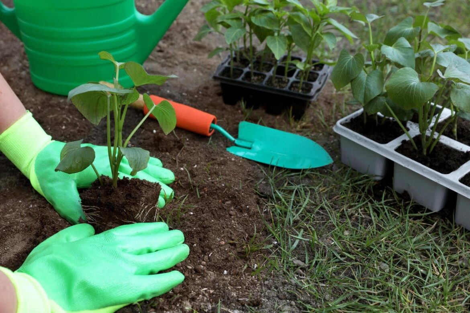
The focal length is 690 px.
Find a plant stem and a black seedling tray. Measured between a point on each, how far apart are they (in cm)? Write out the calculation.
Plant stem: pixel (109, 135), depth ~ 71.2 cm
Black seedling tray: pixel (268, 91), depth ~ 93.6 cm
Gap in the image plane ~ 18.8 cm
Depth gap = 93.6 - 71.2 = 22.4 cm
Total distance = sqrt(gap in the image plane**2 + depth gap**2) = sqrt(18.8**2 + 22.4**2) = 29.2 cm
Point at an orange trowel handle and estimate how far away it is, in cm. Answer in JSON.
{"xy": [188, 118], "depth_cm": 90.1}
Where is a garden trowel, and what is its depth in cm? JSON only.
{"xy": [250, 139], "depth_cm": 90.0}
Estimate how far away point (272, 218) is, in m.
0.795
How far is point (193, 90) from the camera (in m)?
1.022
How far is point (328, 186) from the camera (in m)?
0.847
